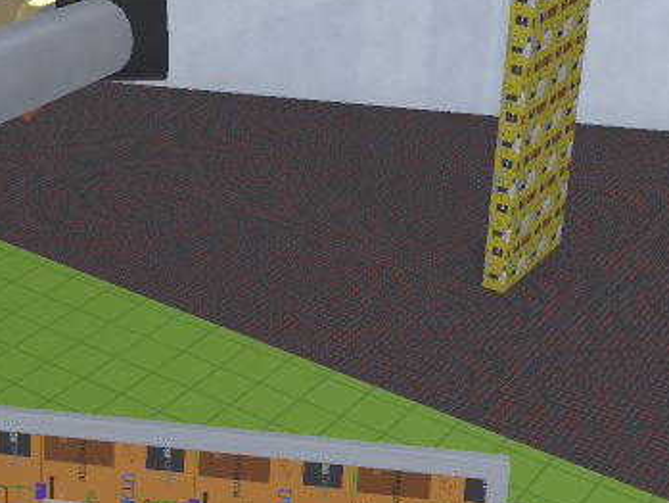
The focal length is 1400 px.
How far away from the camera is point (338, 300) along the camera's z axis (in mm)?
2551

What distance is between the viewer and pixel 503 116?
2.447 metres

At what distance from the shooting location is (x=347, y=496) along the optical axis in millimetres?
616

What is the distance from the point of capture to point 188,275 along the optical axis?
8.559 ft
